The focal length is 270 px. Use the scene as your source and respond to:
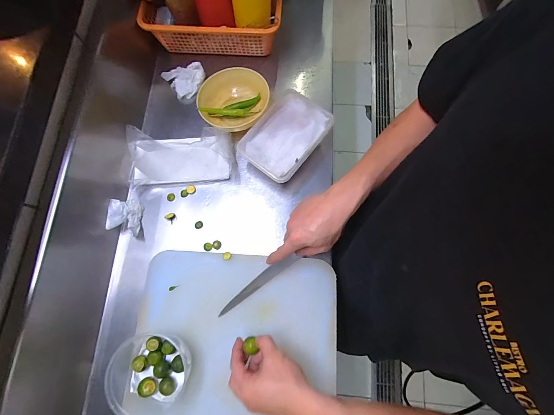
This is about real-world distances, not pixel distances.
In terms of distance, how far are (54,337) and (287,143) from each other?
556mm

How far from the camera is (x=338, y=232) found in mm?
387

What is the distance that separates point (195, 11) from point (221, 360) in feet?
2.12

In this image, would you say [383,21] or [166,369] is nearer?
[166,369]

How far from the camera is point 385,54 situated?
1.53m

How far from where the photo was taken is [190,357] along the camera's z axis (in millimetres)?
437

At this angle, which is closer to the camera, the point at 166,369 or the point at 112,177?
the point at 166,369

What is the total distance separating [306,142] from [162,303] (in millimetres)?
397

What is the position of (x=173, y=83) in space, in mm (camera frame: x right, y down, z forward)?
(-233, -277, 598)

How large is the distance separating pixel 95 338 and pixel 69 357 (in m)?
0.04

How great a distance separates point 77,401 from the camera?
1.569 ft

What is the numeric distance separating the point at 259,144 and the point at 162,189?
0.23m

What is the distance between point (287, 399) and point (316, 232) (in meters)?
0.21

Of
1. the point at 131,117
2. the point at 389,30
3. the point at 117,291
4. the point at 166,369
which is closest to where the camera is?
the point at 166,369

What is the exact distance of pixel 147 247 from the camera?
1.745 feet

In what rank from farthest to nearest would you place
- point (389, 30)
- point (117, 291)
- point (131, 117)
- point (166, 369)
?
1. point (389, 30)
2. point (131, 117)
3. point (117, 291)
4. point (166, 369)

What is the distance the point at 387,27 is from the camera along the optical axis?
60.95 inches

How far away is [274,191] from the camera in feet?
1.83

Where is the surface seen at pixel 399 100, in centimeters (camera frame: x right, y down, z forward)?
(67.6, -59.5, 147.4)

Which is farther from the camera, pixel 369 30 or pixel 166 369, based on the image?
pixel 369 30

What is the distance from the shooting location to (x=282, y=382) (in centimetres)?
33.3

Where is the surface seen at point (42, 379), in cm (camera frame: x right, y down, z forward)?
(-39.8, 29.2, 45.0)

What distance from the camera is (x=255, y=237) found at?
533 millimetres
